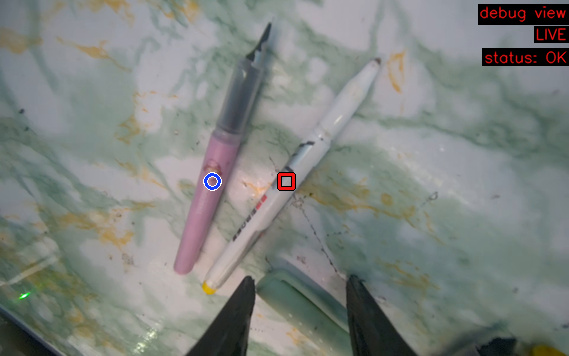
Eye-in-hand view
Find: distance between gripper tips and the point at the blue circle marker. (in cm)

6.1

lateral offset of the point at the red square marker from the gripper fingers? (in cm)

left 0.4

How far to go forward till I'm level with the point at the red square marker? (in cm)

0.8

